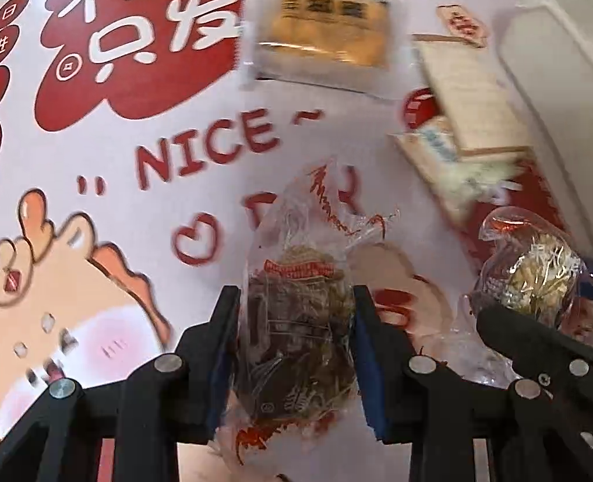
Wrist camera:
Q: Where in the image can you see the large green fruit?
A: Not in view
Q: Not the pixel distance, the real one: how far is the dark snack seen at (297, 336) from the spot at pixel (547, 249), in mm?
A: Approx. 103 mm
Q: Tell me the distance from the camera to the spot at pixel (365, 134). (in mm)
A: Approx. 218 mm
